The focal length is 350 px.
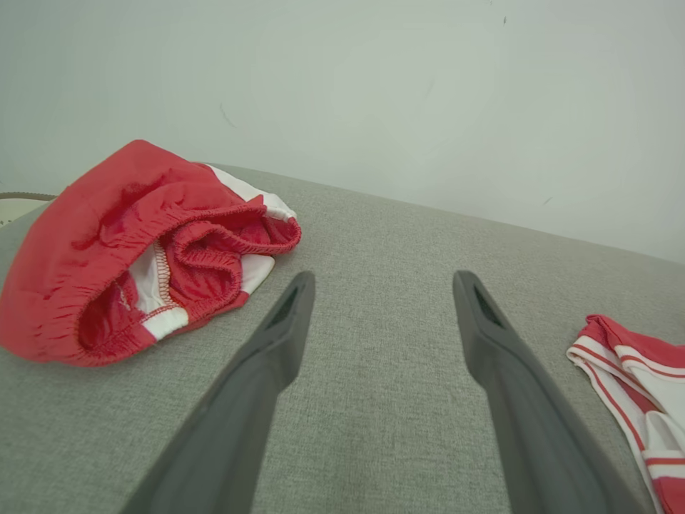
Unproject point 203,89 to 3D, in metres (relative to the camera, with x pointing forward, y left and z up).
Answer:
(0.547, 0.215, 0.260)

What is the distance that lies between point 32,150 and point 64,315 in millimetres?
654

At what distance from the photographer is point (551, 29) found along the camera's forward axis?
450mm

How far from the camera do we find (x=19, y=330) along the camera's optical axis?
0.547 feet

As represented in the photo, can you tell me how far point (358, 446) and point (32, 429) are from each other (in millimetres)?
144

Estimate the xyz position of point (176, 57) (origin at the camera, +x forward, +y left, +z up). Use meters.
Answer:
(0.530, 0.250, 0.301)

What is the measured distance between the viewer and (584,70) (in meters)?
0.467

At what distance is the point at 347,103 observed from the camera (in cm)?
53.3

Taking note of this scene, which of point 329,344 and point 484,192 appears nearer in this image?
point 329,344

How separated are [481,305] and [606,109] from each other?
604 millimetres

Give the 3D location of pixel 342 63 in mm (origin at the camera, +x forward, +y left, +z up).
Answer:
(507, 1, 288)

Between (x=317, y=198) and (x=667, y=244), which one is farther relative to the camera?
(x=667, y=244)

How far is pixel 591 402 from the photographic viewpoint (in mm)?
196

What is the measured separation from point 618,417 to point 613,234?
541 mm

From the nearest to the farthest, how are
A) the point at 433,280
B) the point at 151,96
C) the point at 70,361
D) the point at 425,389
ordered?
1. the point at 70,361
2. the point at 425,389
3. the point at 433,280
4. the point at 151,96

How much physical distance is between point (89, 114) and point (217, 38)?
0.839ft

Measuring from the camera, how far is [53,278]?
6.80 inches

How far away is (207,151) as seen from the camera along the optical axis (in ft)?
1.952

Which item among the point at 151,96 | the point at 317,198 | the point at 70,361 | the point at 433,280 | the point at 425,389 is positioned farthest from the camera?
the point at 151,96

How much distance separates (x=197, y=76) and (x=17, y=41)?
28.6cm

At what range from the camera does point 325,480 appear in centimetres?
15.3

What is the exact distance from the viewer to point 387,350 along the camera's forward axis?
210mm

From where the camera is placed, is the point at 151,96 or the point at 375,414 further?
the point at 151,96
